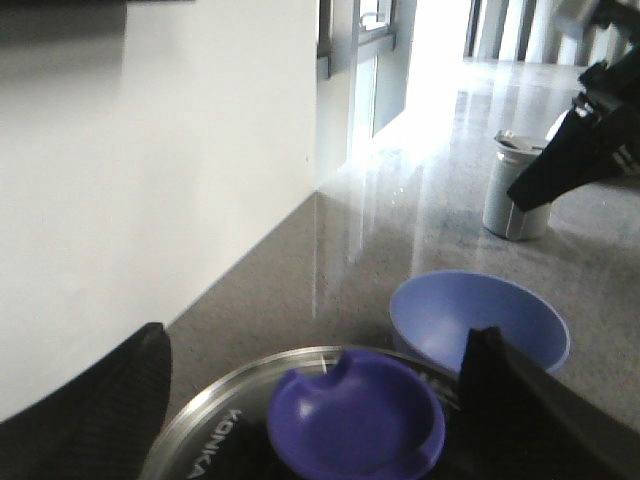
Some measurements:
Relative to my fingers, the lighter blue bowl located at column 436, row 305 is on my right.
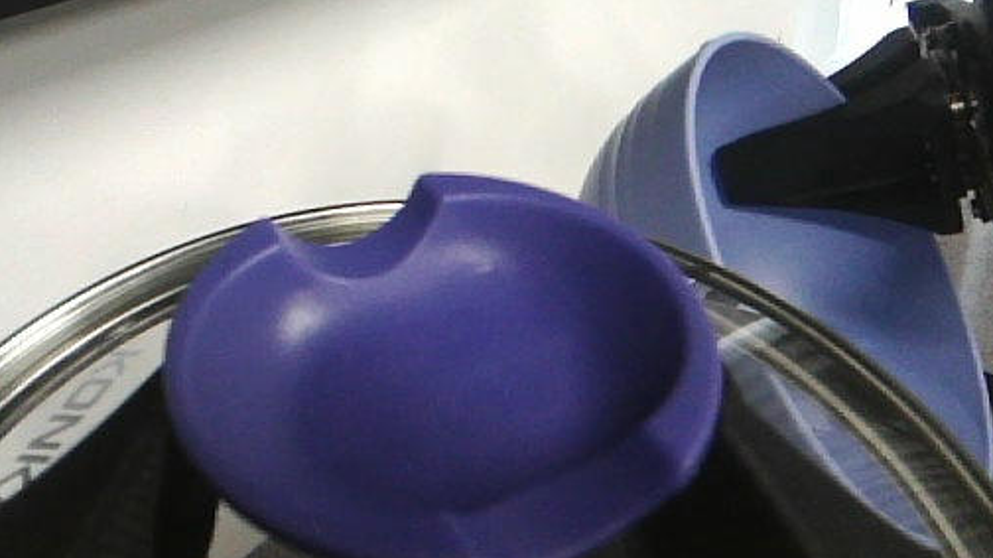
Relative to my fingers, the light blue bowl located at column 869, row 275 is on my right.
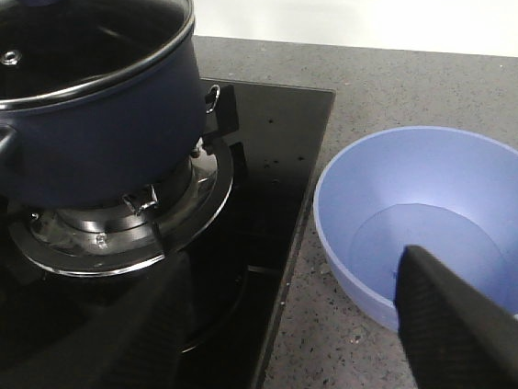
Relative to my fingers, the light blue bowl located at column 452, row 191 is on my right.
